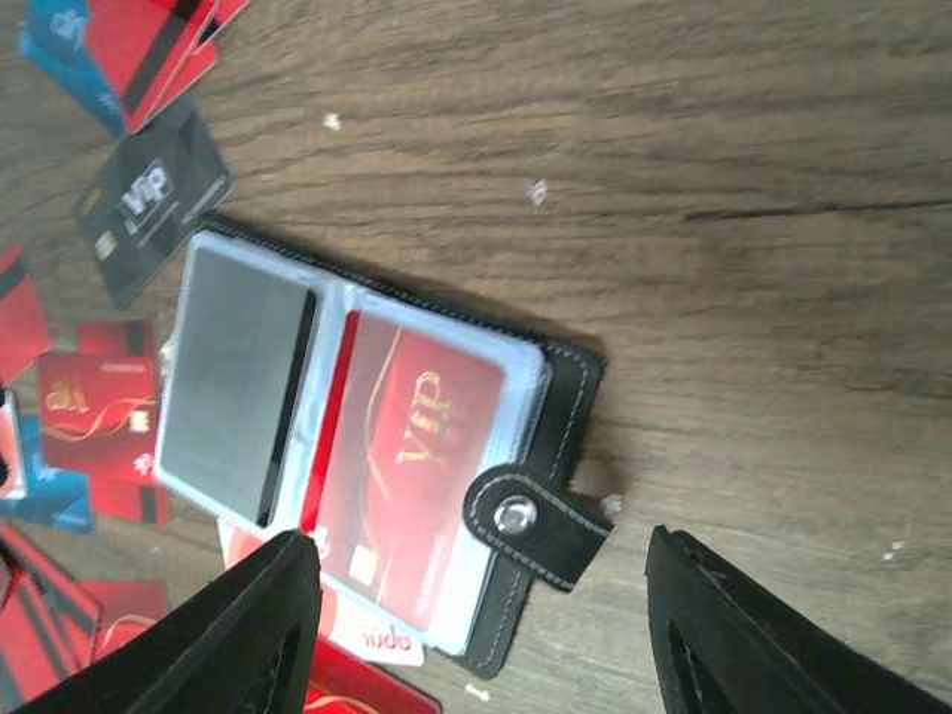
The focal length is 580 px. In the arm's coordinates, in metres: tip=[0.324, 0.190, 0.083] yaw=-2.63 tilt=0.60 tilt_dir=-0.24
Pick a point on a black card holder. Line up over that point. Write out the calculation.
Black card holder: at (543, 531)
Going straight down, the gripper lands at: (596, 474)
Gap right in the picture ≈ -0.009 m
Gap up in the picture ≈ -0.011 m
Picture right, in the arm's axes = (cos(yaw), sin(yaw)) = (cos(-2.63), sin(-2.63)) = (-0.872, -0.490)
Picture up, in the arm's axes = (-sin(yaw), cos(yaw)) = (0.490, -0.872)
Move = gap right * picture right + gap up * picture up = -0.009 * (-0.872, -0.490) + (-0.011) * (0.490, -0.872) = (0.002, 0.014) m
Target = tip + move = (0.324, 0.190) + (0.002, 0.014) = (0.326, 0.204) m
Distance to move = sqrt(0.002^2 + 0.014^2) = 0.014 m
Lined up before the move (within 0.02 m)? 0.014 < 0.02, so yes
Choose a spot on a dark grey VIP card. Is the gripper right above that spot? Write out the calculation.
Dark grey VIP card: at (167, 177)
Going straight down, the gripper lands at: (596, 474)
Gap right in the picture ≈ -0.168 m
Gap up in the picture ≈ 0.098 m
Picture right, in the arm's axes = (cos(yaw), sin(yaw)) = (cos(-2.63), sin(-2.63)) = (-0.872, -0.490)
Picture up, in the arm's axes = (-sin(yaw), cos(yaw)) = (0.490, -0.872)
Move = gap right * picture right + gap up * picture up = -0.168 * (-0.872, -0.490) + 0.098 * (0.490, -0.872) = (0.195, -0.003) m
Target = tip + move = (0.324, 0.190) + (0.195, -0.003) = (0.519, 0.187) m
Distance to move = sqrt(0.195^2 + (-0.003)^2) = 0.195 m
Lined up (within 0.02 m)? 0.195 >= 0.02, so no
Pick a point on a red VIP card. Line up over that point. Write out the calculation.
Red VIP card: at (24, 333)
Going straight down, the gripper lands at: (596, 474)
Gap right in the picture ≈ -0.277 m
Gap up in the picture ≈ 0.036 m
Picture right, in the arm's axes = (cos(yaw), sin(yaw)) = (cos(-2.63), sin(-2.63)) = (-0.872, -0.490)
Picture up, in the arm's axes = (-sin(yaw), cos(yaw)) = (0.490, -0.872)
Move = gap right * picture right + gap up * picture up = -0.277 * (-0.872, -0.490) + 0.036 * (0.490, -0.872) = (0.259, 0.104) m
Target = tip + move = (0.324, 0.190) + (0.259, 0.104) = (0.583, 0.294) m
Distance to move = sqrt(0.259^2 + 0.104^2) = 0.279 m
Lined up before the move (within 0.02 m)? 0.279 >= 0.02, so no
